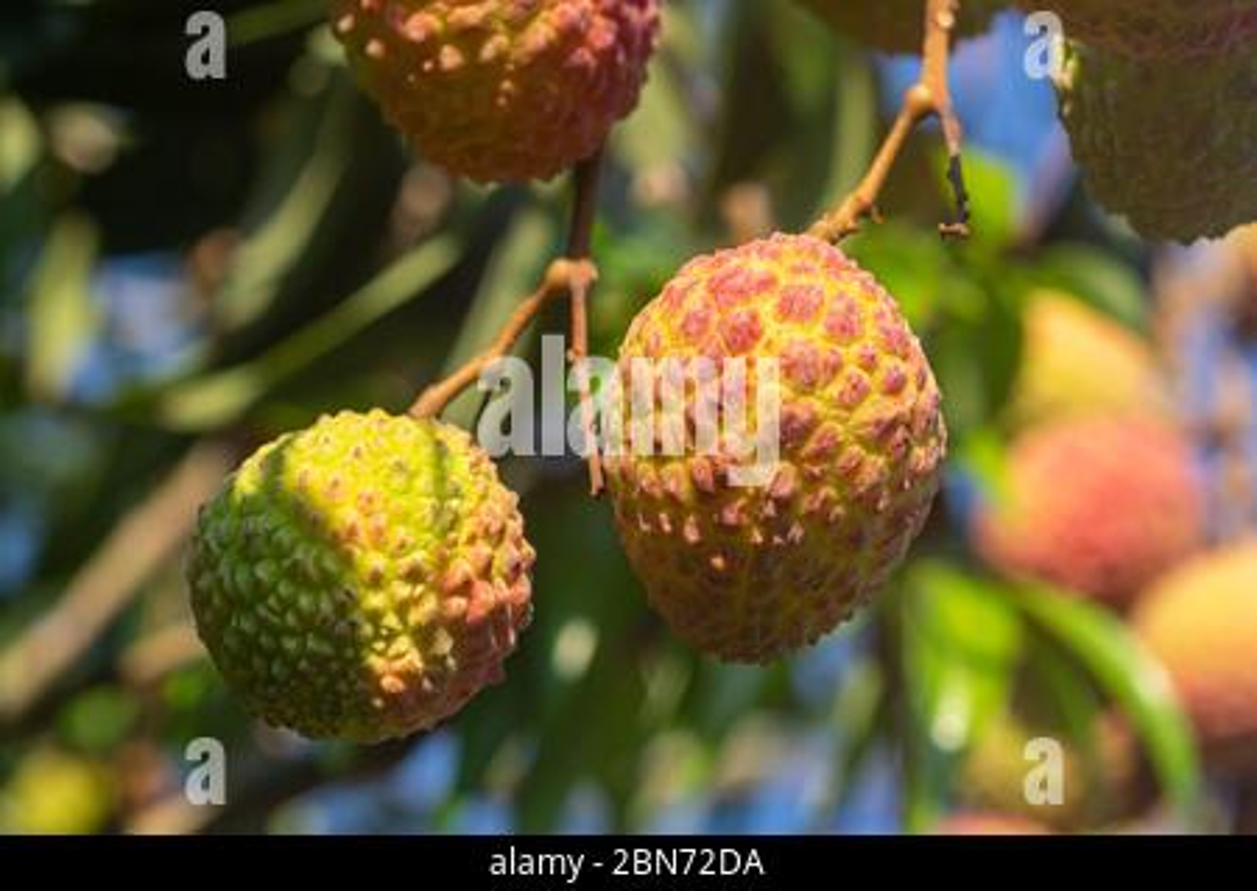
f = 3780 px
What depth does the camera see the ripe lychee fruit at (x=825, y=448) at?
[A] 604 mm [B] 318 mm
B
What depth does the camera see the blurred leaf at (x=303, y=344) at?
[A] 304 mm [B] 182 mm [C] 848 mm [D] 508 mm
D
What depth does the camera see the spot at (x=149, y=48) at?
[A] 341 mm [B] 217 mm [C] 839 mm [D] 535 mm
D
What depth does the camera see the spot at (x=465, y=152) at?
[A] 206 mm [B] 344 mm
B
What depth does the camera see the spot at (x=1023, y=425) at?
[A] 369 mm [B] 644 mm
B
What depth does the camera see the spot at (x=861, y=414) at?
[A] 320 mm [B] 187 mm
A
